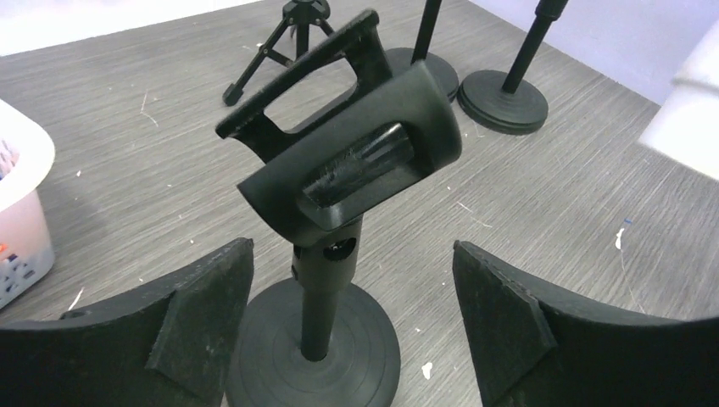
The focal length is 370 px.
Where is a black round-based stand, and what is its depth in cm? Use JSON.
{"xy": [513, 114], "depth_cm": 41.3}
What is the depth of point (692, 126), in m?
0.102
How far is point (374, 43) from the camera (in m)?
0.084
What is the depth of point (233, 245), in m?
0.134
